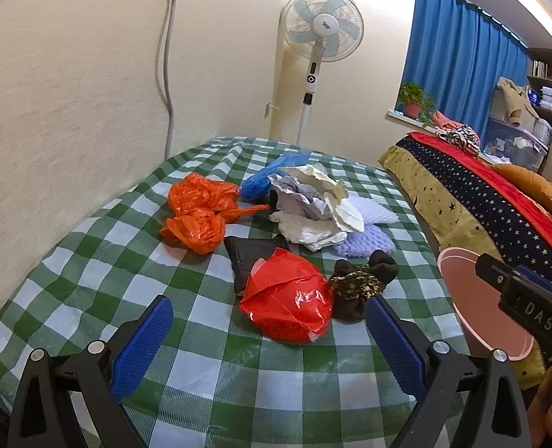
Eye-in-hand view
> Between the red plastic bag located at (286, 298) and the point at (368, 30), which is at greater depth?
the point at (368, 30)
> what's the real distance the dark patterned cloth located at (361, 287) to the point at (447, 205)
23.8 in
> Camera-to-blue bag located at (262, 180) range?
12.4 in
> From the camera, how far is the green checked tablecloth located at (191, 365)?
5.6 in
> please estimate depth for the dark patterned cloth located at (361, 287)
7.7 in
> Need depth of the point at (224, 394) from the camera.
5.1 in
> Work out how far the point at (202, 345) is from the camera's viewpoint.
6.2 in
